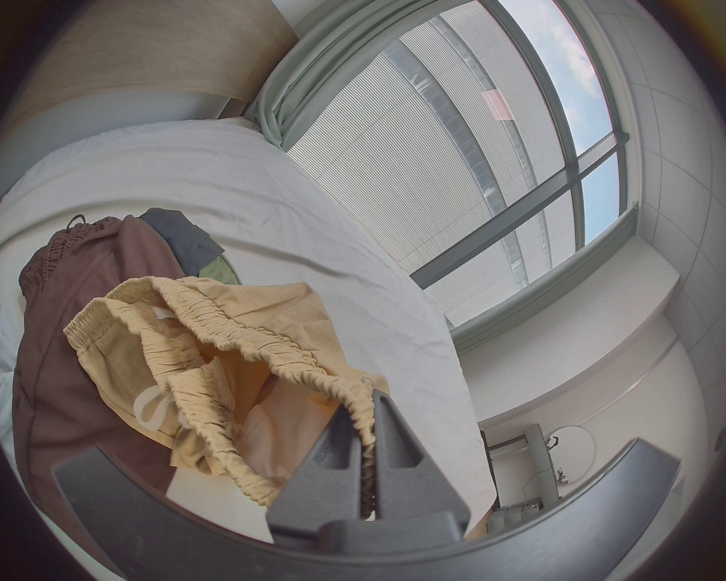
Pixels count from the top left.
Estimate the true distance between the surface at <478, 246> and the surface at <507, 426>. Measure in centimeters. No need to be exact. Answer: Roughly 215 centimeters
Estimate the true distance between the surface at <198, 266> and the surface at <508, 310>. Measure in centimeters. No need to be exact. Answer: Roughly 211 centimeters
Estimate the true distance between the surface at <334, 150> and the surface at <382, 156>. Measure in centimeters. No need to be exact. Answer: Roughly 28 centimeters
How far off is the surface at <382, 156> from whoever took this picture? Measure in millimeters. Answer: Roughly 999 millimeters
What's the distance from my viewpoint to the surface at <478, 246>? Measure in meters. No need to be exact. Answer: Roughly 1.28 meters
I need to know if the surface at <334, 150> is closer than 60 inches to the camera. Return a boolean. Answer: True
